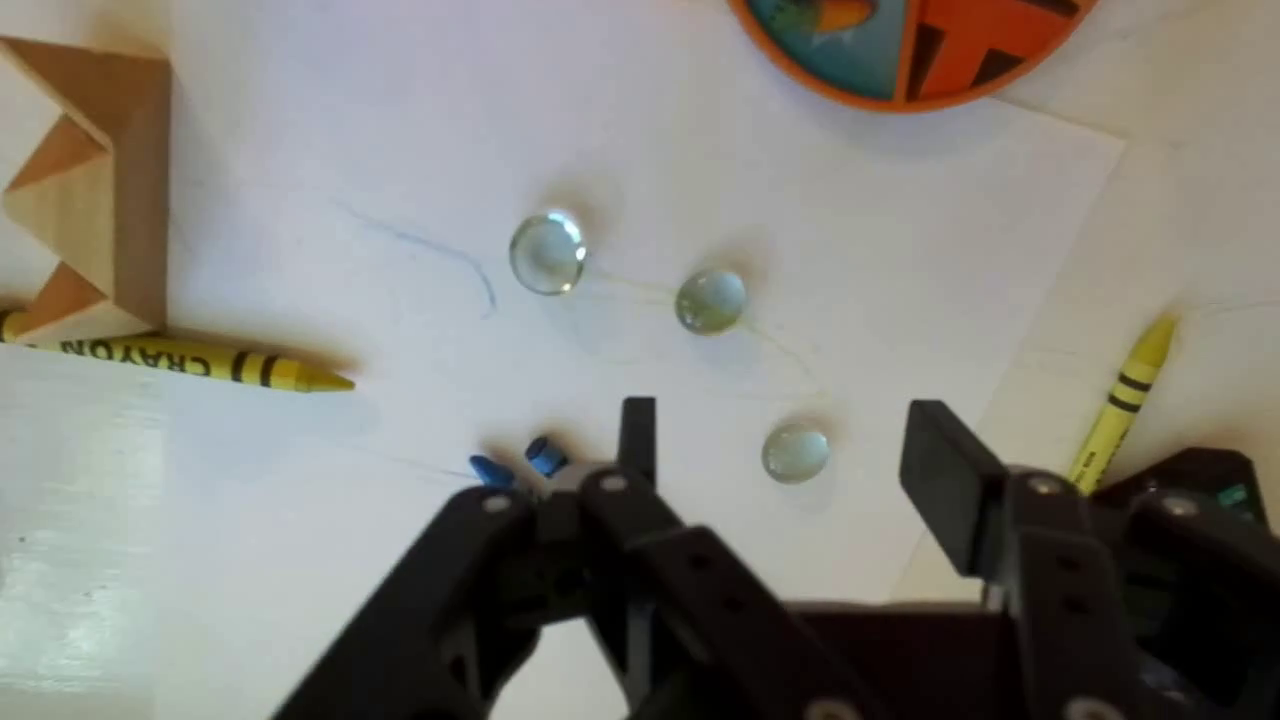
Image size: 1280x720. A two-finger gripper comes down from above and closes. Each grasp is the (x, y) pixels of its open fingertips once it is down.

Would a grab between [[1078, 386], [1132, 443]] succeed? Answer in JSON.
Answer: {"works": false, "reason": "slips"}

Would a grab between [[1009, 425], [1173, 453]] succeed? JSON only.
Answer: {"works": false, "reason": "blocked"}

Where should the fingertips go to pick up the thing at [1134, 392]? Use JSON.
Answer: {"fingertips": [[1052, 401], [1165, 416]]}

